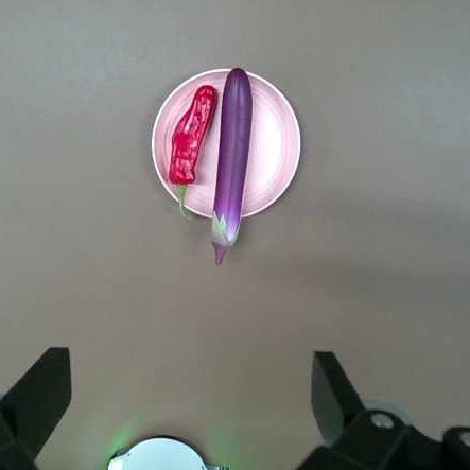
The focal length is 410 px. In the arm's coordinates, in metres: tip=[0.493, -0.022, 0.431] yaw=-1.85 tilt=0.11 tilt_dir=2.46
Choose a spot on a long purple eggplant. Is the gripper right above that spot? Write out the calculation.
Long purple eggplant: at (237, 99)
Where the gripper would land: (222, 213)
Offset right in the image ≈ 0.023 m
Offset up in the image ≈ 0.143 m
Image right, in the arm's axes = (cos(yaw), sin(yaw)) = (cos(-1.85), sin(-1.85)) = (-0.276, -0.961)
Image up, in the arm's axes = (-sin(yaw), cos(yaw)) = (0.961, -0.276)
Move = offset right × image right + offset up × image up = 0.023 × (-0.276, -0.961) + 0.143 × (0.961, -0.276) = (0.131, -0.062) m
Goal = tip + move = (0.493, -0.022) + (0.131, -0.062) = (0.624, -0.084) m
Length of the move = √(0.131² + (-0.062)²) = 0.145 m
Lined up (within 0.02 m)? 0.145 ≥ 0.02, so no
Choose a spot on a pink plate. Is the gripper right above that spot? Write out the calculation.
Pink plate: at (274, 145)
Where the gripper would land: (222, 213)
Offset right in the image ≈ 0.072 m
Offset up in the image ≈ 0.084 m
Image right, in the arm's axes = (cos(yaw), sin(yaw)) = (cos(-1.85), sin(-1.85)) = (-0.276, -0.961)
Image up, in the arm's axes = (-sin(yaw), cos(yaw)) = (0.961, -0.276)
Move = offset right × image right + offset up × image up = 0.072 × (-0.276, -0.961) + 0.084 × (0.961, -0.276) = (0.061, -0.092) m
Goal = tip + move = (0.493, -0.022) + (0.061, -0.092) = (0.554, -0.114) m
Length of the move = √(0.061² + (-0.092)²) = 0.110 m
Lined up (within 0.02 m)? 0.110 ≥ 0.02, so no
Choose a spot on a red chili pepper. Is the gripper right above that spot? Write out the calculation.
Red chili pepper: at (189, 133)
Where the gripper would land: (222, 213)
Offset right in the image ≈ -0.041 m
Offset up in the image ≈ 0.104 m
Image right, in the arm's axes = (cos(yaw), sin(yaw)) = (cos(-1.85), sin(-1.85)) = (-0.276, -0.961)
Image up, in the arm's axes = (-sin(yaw), cos(yaw)) = (0.961, -0.276)
Move = offset right × image right + offset up × image up = -0.041 × (-0.276, -0.961) + 0.104 × (0.961, -0.276) = (0.111, 0.011) m
Goal = tip + move = (0.493, -0.022) + (0.111, 0.011) = (0.604, -0.011) m
Length of the move = √(0.111² + 0.011²) = 0.112 m
Lined up (within 0.02 m)? 0.112 ≥ 0.02, so no
